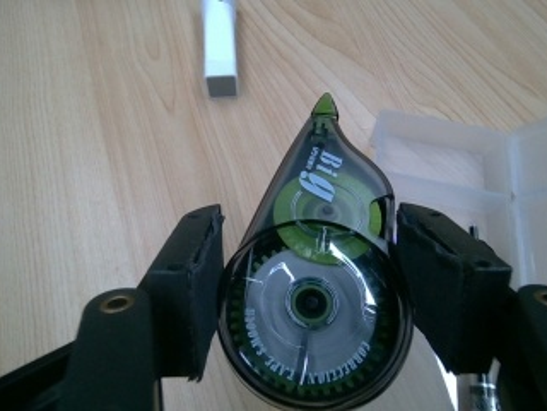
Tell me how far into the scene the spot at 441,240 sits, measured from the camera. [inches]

About 3.0 in.

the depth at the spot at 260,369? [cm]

About 8.2 cm.

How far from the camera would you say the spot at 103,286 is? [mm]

About 179 mm.

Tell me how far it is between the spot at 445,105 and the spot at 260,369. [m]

About 0.218 m.

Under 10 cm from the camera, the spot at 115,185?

No.

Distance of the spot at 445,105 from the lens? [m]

About 0.238 m.

